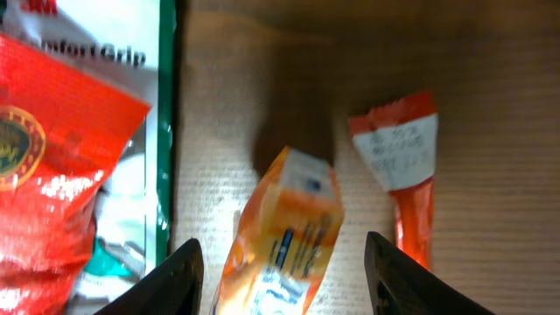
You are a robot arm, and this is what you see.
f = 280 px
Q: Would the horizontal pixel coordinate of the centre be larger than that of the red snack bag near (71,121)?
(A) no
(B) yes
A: (B) yes
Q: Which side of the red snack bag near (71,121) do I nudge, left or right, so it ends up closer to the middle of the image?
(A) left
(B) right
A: (A) left
